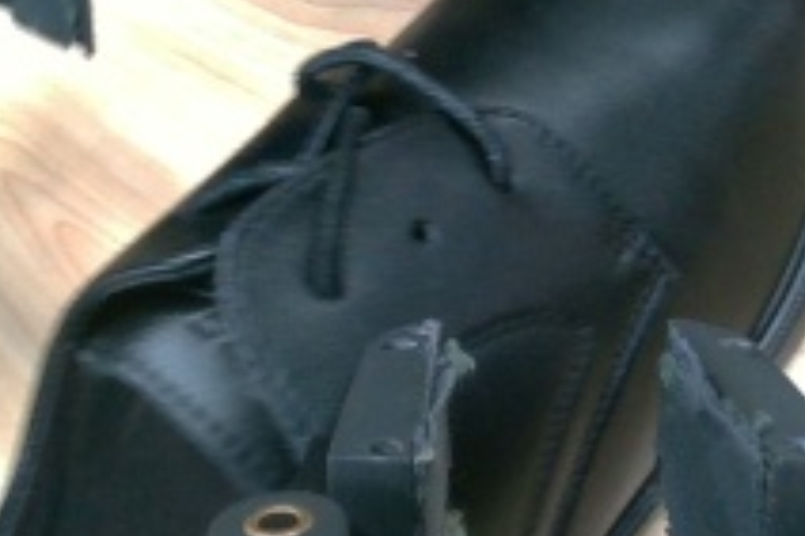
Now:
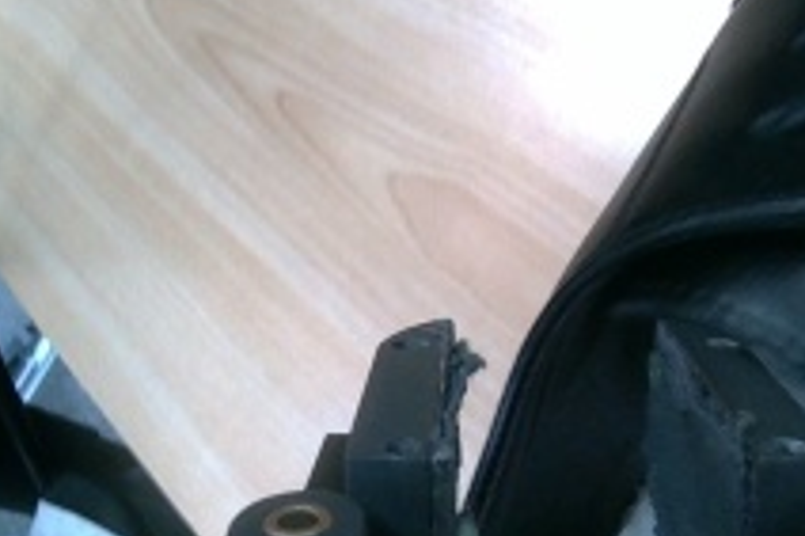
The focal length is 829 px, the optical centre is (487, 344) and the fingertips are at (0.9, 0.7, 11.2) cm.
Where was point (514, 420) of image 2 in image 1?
[33, 471]
